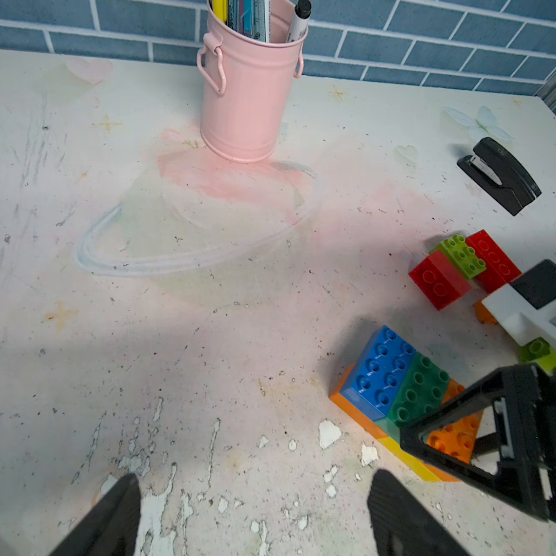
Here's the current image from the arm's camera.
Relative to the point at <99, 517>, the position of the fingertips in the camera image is higher.
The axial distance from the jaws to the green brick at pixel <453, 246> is 26.5 cm.
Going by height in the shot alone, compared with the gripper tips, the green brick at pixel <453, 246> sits higher.
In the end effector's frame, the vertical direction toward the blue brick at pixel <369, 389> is down.
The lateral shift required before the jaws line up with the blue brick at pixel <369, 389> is 8.4 cm to the right.
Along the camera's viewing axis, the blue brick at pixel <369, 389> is 23.1 cm out.
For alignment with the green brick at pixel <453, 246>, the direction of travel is right.
